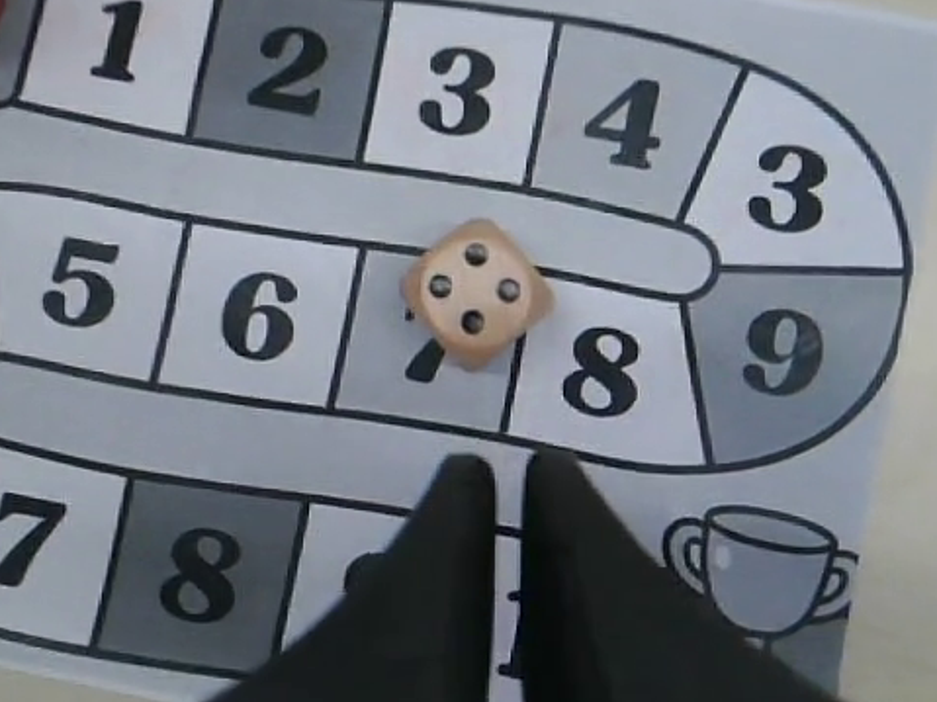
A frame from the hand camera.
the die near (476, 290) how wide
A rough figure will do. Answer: 3 centimeters
